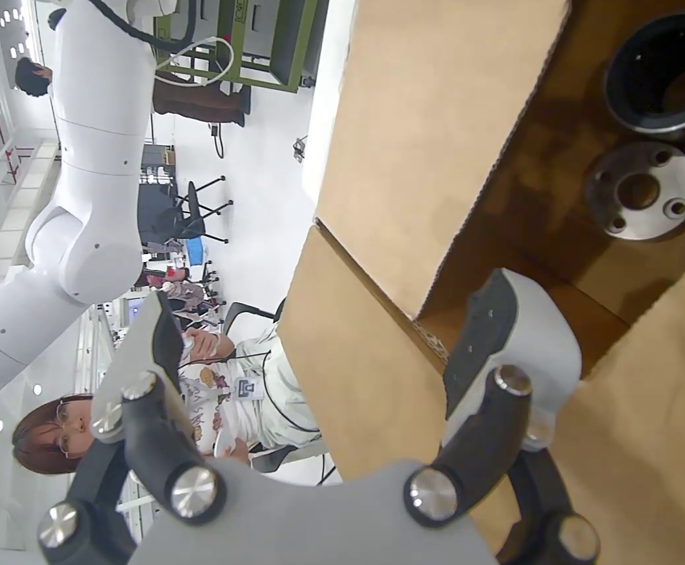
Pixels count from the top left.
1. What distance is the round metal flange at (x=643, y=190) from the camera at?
roughly 18cm
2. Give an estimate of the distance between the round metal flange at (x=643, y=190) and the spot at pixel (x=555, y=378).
roughly 18cm
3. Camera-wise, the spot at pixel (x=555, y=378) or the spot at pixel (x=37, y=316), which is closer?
the spot at pixel (x=555, y=378)
